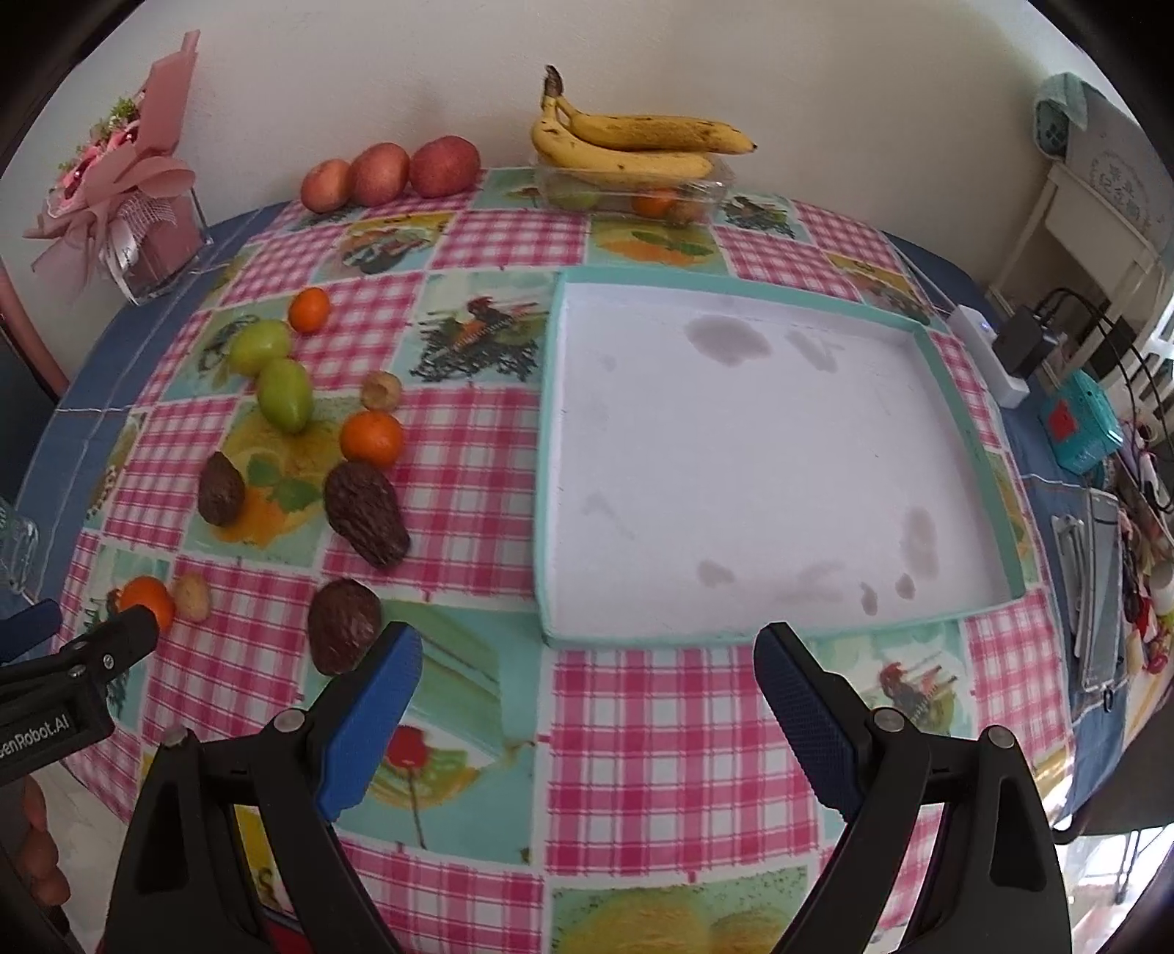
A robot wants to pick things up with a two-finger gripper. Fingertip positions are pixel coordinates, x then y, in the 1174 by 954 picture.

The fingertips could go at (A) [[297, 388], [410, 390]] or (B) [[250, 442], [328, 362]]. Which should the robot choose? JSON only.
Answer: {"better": "B", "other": "finger_hits_object"}

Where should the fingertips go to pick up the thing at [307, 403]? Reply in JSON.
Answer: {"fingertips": [[256, 433], [327, 373]]}

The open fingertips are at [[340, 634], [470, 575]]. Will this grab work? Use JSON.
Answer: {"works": false, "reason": "misses"}

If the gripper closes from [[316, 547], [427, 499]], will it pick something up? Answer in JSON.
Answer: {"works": true}

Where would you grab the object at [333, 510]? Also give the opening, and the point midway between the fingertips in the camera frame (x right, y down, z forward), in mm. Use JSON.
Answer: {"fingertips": [[319, 544], [421, 501]], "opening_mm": 58, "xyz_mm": [-105, 9, 201]}

